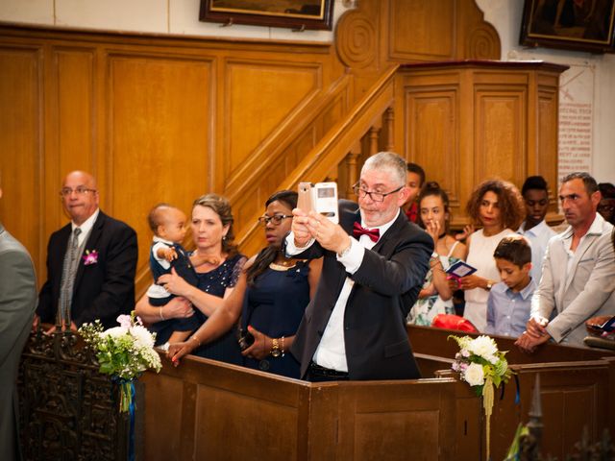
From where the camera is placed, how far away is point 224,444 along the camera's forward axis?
4160 millimetres

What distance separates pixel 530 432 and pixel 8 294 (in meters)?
2.03

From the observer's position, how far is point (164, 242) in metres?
5.71

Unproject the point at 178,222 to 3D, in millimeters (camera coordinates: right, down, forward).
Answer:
(-823, -52, 6020)

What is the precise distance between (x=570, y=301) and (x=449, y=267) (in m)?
0.96

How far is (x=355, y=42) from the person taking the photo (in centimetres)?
870

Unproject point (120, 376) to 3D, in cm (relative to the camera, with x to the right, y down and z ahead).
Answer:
(-89, 69, 449)

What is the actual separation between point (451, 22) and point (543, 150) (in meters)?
1.84

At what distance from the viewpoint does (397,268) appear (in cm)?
364

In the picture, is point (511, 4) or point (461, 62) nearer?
point (461, 62)

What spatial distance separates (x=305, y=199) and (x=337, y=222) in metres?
0.15

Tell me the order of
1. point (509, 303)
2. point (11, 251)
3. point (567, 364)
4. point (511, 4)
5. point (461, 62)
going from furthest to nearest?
point (511, 4) > point (461, 62) > point (509, 303) > point (567, 364) > point (11, 251)

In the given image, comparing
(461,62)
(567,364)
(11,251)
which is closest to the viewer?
(11,251)

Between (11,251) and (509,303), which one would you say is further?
(509,303)

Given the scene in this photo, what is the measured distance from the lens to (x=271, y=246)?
480 cm

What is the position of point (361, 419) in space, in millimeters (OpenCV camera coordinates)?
(218, 759, 3799)

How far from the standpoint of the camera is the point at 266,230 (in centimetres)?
483

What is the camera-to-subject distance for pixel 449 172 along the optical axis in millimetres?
7828

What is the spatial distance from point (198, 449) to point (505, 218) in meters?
3.06

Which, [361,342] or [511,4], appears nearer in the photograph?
[361,342]

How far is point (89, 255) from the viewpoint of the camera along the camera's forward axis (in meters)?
6.02

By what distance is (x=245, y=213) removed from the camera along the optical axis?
8227 mm

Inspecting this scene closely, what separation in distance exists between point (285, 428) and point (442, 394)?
68cm
